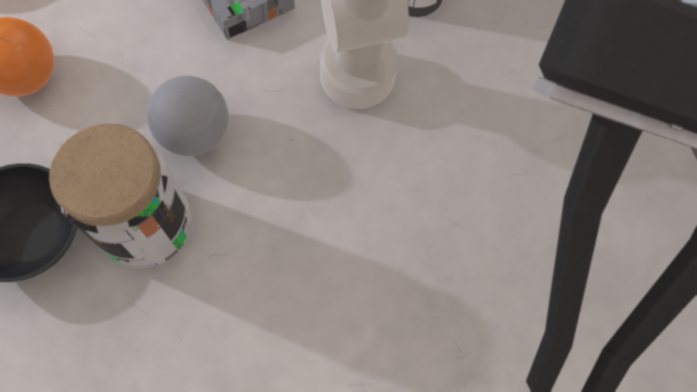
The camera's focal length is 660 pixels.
**What is the Euclidean distance between the point at (18,252) and the point at (28,71)? Give it in cm.**
15.0 cm

**What is the Euclidean distance between the jar located at (120,194) and the bowl located at (29,223)? Give it in cm.**
15.8 cm

**What is the Euclidean distance between the point at (199,176) and the ball located at (187,115)? Give it in cm.**
6.8 cm

**What is the Euclidean distance between the point at (567,383) and the point at (625,86)? Give it in cm.**
34.6 cm

**What is the Euclidean distance between the point at (64,230) and the point at (655,0)? Give it in cm.**
46.9 cm

**Estimate how far from the lens the jar located at (120,194) is. Give it in cm.**
43.8 cm

**What distance separates the ball located at (187,115) from the camera? Give it in cm.**
52.2 cm

